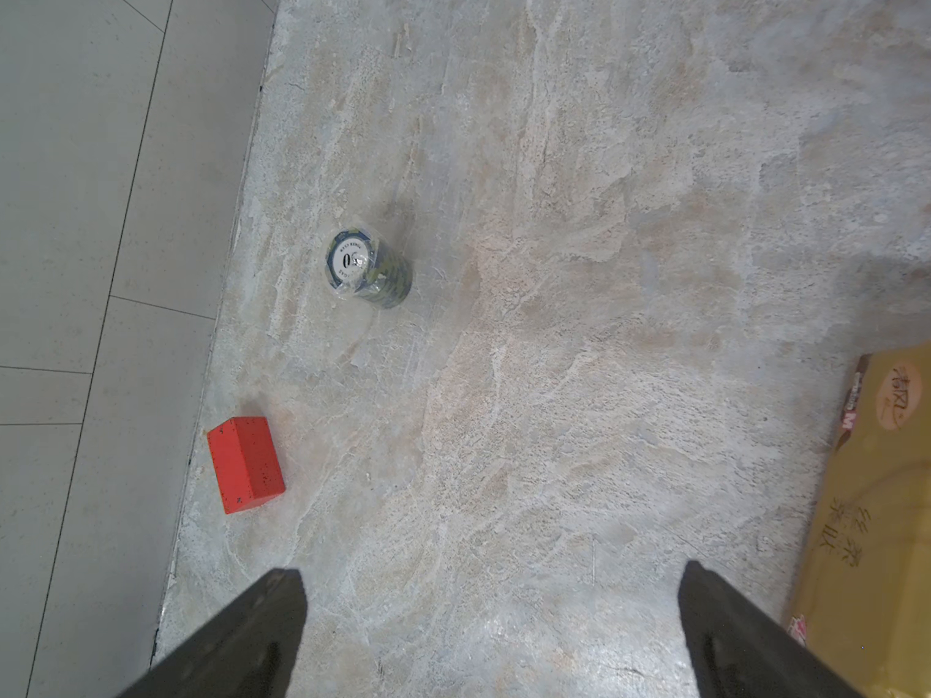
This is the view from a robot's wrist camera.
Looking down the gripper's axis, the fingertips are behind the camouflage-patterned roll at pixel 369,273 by 17.9cm.
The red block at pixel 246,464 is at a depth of 28.3cm.
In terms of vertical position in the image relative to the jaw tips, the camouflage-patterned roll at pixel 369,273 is further up.
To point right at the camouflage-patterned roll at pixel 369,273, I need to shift 7.6cm to the left and 1.5cm up.
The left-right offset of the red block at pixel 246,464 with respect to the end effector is 17.0cm to the left.
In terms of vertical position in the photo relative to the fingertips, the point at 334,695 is further down.
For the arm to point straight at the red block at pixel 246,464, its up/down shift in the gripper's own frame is 10.5cm down.
